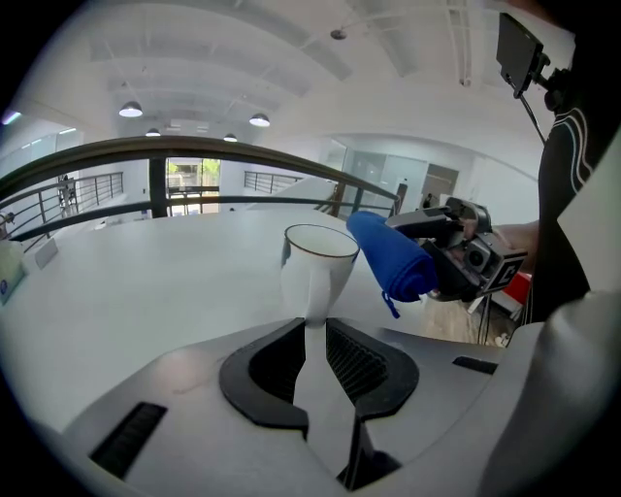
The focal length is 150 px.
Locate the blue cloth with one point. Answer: [392, 254]
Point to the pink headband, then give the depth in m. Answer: not visible
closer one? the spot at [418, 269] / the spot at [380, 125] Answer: spot at [418, 269]
